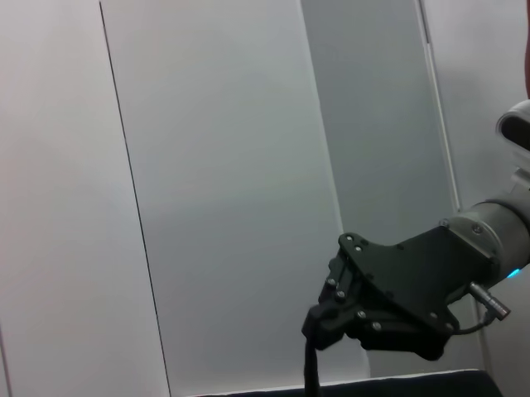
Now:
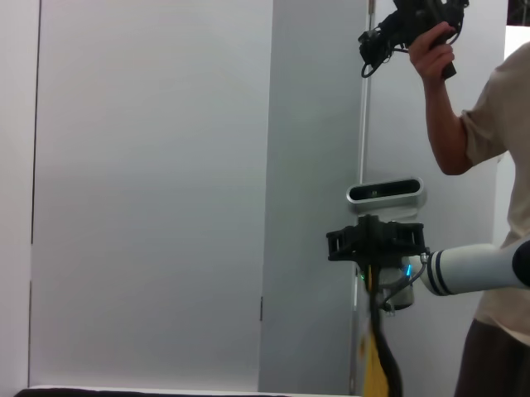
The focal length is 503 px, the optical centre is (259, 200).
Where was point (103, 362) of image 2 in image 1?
[227, 369]
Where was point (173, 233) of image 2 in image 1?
[261, 247]
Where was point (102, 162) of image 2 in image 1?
[190, 199]
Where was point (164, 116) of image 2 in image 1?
[231, 148]
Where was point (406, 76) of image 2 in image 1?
[469, 44]
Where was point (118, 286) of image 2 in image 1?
[226, 301]
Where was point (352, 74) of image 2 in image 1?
[413, 58]
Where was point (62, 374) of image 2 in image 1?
[197, 384]
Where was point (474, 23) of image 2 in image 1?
out of view
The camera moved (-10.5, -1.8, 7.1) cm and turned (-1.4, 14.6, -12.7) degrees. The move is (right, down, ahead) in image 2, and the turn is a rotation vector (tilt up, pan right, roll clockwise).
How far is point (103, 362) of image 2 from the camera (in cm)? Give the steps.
Match in image 1: (227, 369)
Lens distortion: small
Without the rotation = (227, 369) rotated by (1.4, -14.6, 12.7) degrees = (57, 339)
Disparity in x = 57 - 103 = -46 px
Pixels from centre = 57 - 259 = -202 px
Depth = (focal length * move right - pixels from centre * move ahead) / disparity = (503 * (-10.5) - (-202) * 7.1) / (-46) = (-5281.5 - (-1434.2)) / (-46) = -3847.3 / (-46) = 83.6 cm
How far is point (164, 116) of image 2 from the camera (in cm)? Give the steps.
Match in image 1: (231, 148)
Lens distortion: small
Without the rotation = (231, 148) rotated by (1.4, -14.6, 12.7) degrees = (113, 113)
Disparity in x = 113 - 164 = -51 px
Pixels from centre = 113 - 259 = -146 px
Depth = (focal length * move right - pixels from centre * move ahead) / disparity = (503 * (-10.5) - (-146) * 7.1) / (-51) = (-5281.5 - (-1036.6)) / (-51) = -4244.9 / (-51) = 83.2 cm
